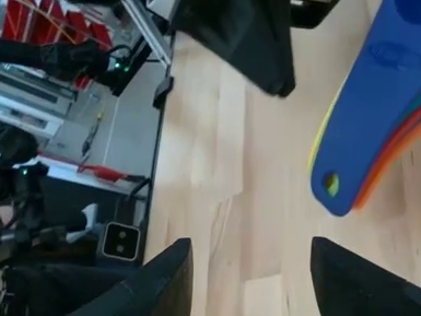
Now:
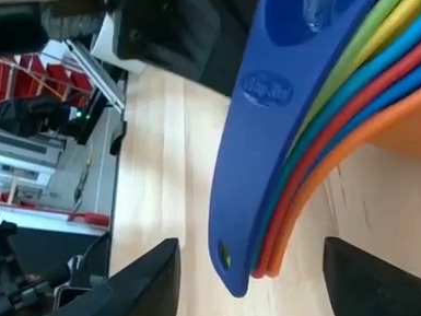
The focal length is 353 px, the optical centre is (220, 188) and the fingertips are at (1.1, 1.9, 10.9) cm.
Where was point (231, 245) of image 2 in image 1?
[339, 176]
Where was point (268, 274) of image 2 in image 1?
[355, 208]
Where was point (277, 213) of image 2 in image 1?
[383, 157]
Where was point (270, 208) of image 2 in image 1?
[381, 151]
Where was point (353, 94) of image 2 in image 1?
out of view
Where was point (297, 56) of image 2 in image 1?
out of view
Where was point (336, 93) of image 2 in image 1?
out of view
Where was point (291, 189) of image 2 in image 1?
[396, 138]
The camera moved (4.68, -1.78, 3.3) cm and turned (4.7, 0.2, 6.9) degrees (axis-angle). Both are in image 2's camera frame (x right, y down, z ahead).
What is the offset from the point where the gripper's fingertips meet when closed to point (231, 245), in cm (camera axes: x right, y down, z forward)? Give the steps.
Same point in image 1: (339, 176)
Lens distortion: small
Corrected for the turn = (339, 176) rotated by (-4.7, -0.2, -6.9) degrees = (337, 191)
Shift in x = 337 - 231 = 106 px
Pixels from centre = 337 - 220 = 117 px
Depth = (focal length * move right - pixels from centre * move ahead) / shift = (353 * 4.68 - 117 * 3.3) / 106 = (1652.04 - 386.1) / 106 = 1265.94 / 106 = 11.9 cm
Right of the camera = (x - centre x) * depth / focal length = (231 - 220) * 11.9 / 353 = 0.4 cm
Down from the camera = (y - centre y) * depth / focal length = (245 - 188) * 11.9 / 353 = 1.9 cm
From the fingertips = (right, down, depth) - fingertips = (0.4, 1.9, 11.9) - (1.1, 1.9, 10.9) = (-0.7, 0.0, 1.0) cm
Is that point where the fingertips would close? maybe
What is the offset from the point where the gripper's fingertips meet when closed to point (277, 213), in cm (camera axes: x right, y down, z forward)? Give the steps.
Same point in image 1: (383, 157)
Lens distortion: small
Corrected for the turn = (383, 157) rotated by (-4.7, -0.2, -6.9) degrees = (377, 167)
Shift in x = 377 - 277 = 100 px
Pixels from centre = 377 - 220 = 157 px
Depth = (focal length * move right - pixels from centre * move ahead) / shift = (353 * 4.68 - 157 * 3.3) / 100 = (1652.04 - 518.1) / 100 = 1133.94 / 100 = 11.3 cm
Right of the camera = (x - centre x) * depth / focal length = (277 - 220) * 11.3 / 353 = 1.8 cm
Down from the camera = (y - centre y) * depth / focal length = (213 - 188) * 11.3 / 353 = 0.8 cm
From the fingertips = (right, down, depth) - fingertips = (1.8, 0.8, 11.3) - (1.1, 1.9, 10.9) = (0.7, -1.1, 0.4) cm
Is that point where the fingertips would close? maybe
